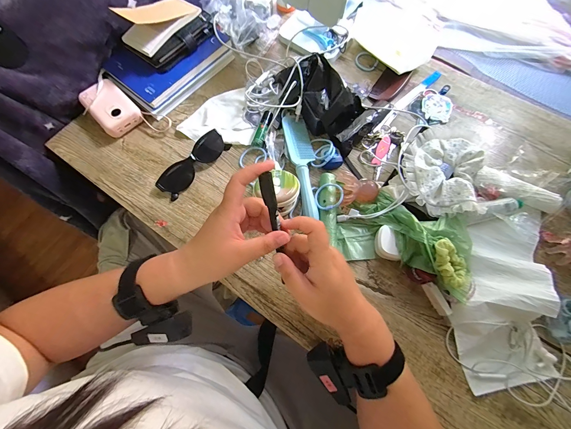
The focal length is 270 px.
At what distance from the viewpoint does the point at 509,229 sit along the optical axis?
15.94 inches

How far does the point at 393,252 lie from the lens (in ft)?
1.263

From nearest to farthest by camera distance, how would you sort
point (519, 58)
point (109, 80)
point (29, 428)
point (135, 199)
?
point (29, 428)
point (135, 199)
point (109, 80)
point (519, 58)

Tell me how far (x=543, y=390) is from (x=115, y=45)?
86.7 cm

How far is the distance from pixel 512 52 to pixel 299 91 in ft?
2.392

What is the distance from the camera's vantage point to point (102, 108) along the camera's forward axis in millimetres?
468

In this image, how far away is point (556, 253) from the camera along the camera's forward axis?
39.9cm

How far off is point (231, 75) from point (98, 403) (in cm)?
54.8

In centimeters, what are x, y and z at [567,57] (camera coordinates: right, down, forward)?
(79.2, -43.9, 74.4)

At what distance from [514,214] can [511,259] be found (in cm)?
7.2

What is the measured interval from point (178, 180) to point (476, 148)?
0.476 metres

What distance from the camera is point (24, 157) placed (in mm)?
446

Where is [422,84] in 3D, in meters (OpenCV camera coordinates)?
(0.266, -0.253, 0.515)

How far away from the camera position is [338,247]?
16.19 inches

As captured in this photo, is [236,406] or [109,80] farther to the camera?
[109,80]

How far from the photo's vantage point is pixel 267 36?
0.568 meters

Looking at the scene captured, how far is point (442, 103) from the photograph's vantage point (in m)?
0.501

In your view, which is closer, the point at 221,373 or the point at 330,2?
the point at 221,373

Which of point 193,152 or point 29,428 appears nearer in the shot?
point 29,428

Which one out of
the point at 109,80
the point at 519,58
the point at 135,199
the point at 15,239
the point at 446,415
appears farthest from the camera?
the point at 15,239

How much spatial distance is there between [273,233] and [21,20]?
1.590 feet

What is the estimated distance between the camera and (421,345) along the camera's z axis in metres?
0.370

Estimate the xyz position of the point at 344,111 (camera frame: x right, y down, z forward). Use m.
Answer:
(0.101, -0.175, 0.450)
